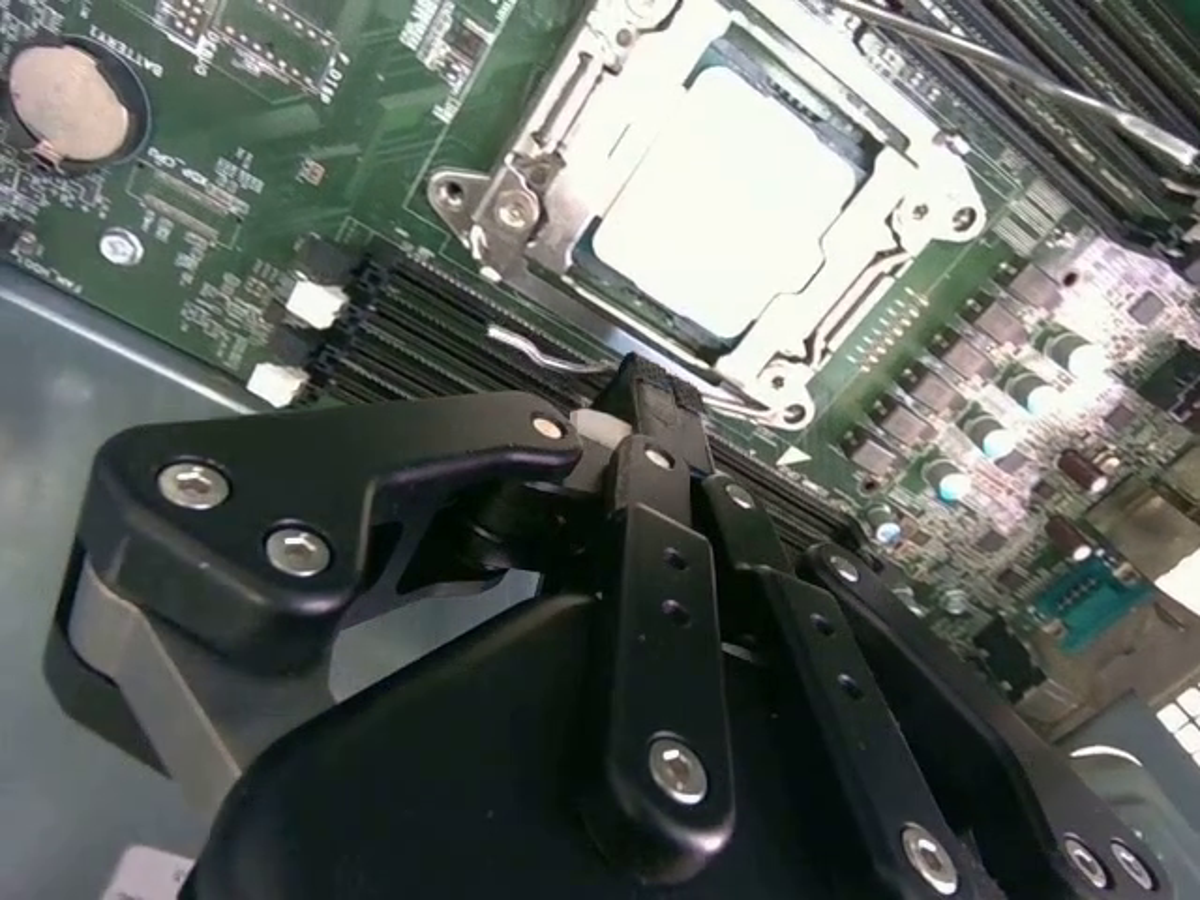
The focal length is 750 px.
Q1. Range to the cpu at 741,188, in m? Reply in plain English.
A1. Relative to the camera, the cpu at 741,188 sits at a depth of 0.148 m.

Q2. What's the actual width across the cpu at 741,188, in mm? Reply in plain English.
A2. Side to side, the width of the cpu at 741,188 is about 43 mm.

